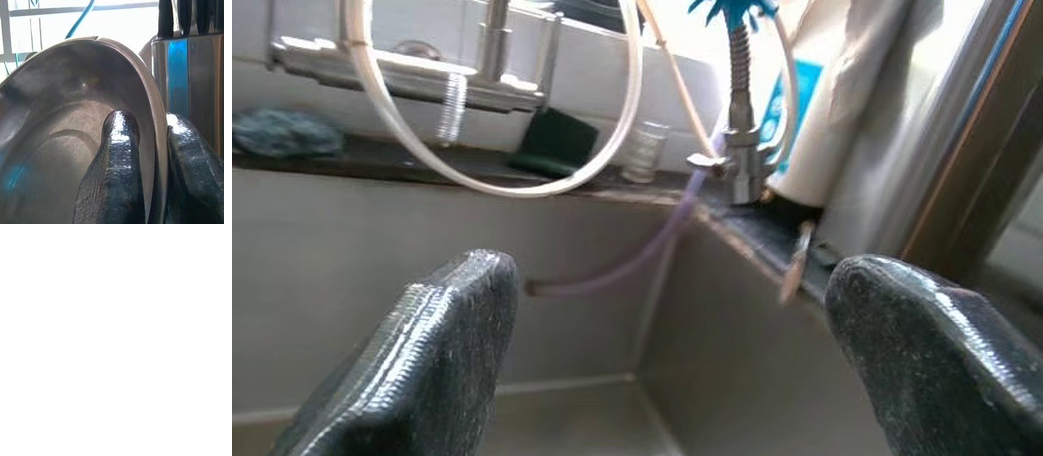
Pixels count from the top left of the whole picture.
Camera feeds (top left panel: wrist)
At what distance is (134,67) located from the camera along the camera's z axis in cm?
10.7

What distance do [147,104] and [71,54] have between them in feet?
0.281

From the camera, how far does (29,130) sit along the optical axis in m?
0.198

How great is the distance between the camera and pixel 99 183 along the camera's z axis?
61 mm

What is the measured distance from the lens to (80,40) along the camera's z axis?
0.495 feet

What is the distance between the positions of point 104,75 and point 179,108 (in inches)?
8.37

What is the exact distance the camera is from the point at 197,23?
380 mm

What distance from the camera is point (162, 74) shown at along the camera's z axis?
0.352 m

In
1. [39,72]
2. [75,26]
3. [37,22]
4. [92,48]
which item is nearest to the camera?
[92,48]

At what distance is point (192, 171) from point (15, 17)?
25.91 inches

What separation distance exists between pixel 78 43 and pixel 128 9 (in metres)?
0.484

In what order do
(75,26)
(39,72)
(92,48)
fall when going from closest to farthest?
1. (92,48)
2. (39,72)
3. (75,26)

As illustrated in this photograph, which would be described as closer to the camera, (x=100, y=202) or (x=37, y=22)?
(x=100, y=202)

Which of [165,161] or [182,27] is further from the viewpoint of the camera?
[182,27]

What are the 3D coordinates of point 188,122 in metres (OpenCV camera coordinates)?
(0.026, 0.004, 0.085)

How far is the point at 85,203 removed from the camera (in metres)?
0.059

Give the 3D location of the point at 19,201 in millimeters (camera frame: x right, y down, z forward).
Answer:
(-65, 63, 177)

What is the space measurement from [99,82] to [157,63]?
216 millimetres

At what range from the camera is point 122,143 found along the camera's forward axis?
7.3 centimetres

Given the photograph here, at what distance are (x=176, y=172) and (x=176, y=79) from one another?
288 millimetres

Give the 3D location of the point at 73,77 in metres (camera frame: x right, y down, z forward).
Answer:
(-0.027, -0.024, 0.175)

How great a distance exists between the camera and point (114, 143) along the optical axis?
0.073m
